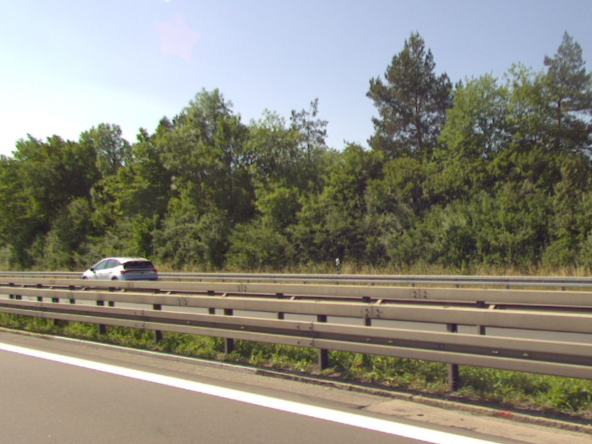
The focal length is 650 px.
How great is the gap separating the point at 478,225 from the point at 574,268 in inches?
211

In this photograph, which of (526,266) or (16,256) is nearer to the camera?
(526,266)

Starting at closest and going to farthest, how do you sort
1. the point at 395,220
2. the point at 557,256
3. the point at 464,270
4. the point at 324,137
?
the point at 557,256 < the point at 464,270 < the point at 395,220 < the point at 324,137

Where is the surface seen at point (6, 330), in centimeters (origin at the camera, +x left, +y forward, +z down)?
(628, 1515, 235)

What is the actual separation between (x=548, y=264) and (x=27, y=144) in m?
59.4

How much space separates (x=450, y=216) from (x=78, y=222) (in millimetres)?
36795

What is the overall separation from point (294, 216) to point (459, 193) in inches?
452

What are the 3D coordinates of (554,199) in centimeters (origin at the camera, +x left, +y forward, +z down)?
(-1080, 2630, -93)

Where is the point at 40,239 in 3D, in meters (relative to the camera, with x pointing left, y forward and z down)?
(23.75, 65.14, 1.66)

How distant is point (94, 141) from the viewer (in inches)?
2281

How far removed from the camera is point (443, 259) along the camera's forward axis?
92.7 feet

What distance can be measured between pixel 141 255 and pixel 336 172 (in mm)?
19123

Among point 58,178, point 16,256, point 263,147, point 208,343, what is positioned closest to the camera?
point 208,343

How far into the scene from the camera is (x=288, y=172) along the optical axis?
3977 centimetres

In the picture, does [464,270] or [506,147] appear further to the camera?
[506,147]

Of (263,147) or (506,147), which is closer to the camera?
(506,147)

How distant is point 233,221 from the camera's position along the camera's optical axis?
1708 inches

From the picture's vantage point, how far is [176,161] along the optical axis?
4374cm

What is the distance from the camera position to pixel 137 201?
2008 inches

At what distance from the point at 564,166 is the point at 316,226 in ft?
43.9

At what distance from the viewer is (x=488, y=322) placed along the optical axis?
6.37 m

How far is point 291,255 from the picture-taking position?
3599 centimetres

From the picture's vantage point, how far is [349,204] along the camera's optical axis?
3404 cm
